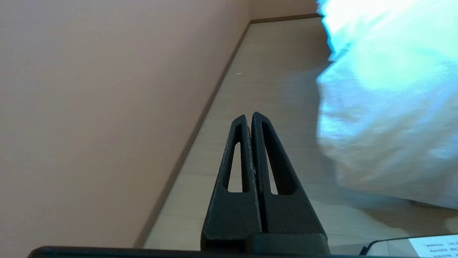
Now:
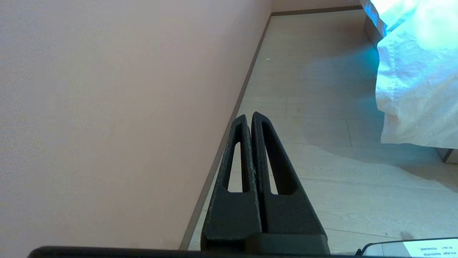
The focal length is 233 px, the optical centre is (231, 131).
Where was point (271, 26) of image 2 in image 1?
[248, 35]
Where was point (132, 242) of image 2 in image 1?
out of view
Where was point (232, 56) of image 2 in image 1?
[184, 80]
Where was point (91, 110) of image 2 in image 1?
out of view
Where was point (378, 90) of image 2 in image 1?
[320, 134]
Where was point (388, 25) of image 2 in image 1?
[335, 53]
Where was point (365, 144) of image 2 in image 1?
[328, 179]
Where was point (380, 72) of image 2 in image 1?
[322, 112]
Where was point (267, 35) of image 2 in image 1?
[242, 46]
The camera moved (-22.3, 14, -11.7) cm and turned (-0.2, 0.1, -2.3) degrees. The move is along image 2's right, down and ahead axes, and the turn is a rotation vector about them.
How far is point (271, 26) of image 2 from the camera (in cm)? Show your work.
In image 1: (248, 35)
Lens distortion: small
Corrected for the turn = (248, 35) rotated by (0.2, -0.1, 2.3) degrees = (251, 35)
Parallax in x = 251 - 271 = -20 px
Pixels from centre = 251 - 231 = 20 px
Depth = (focal length * move right - pixels from centre * move ahead) / parallax = (233 * (-22.3) - 20 * (-11.7)) / (-20) = (-5195.9 - (-234)) / (-20) = -4961.9 / (-20) = 248.1 cm
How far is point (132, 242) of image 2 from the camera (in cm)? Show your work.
In image 1: out of view, so can't triangulate
Estimated depth ~ 50.8 cm
